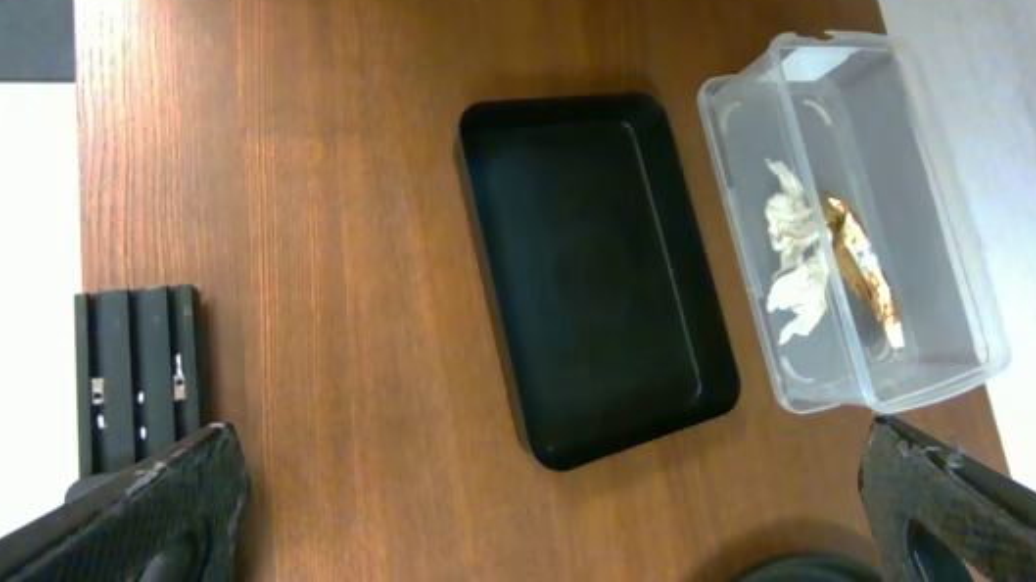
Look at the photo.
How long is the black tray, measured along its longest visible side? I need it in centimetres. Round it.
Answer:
28cm.
